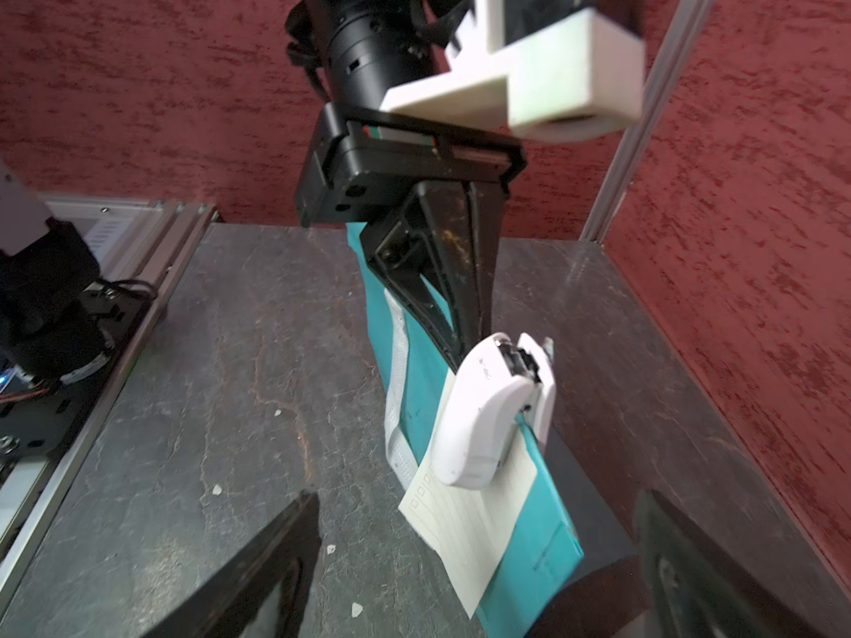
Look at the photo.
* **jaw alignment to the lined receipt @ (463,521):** Left 0.6 centimeters, then down 7.0 centimeters
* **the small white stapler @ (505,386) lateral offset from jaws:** Right 0.9 centimeters
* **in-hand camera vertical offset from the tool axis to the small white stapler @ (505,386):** Up 2.0 centimeters
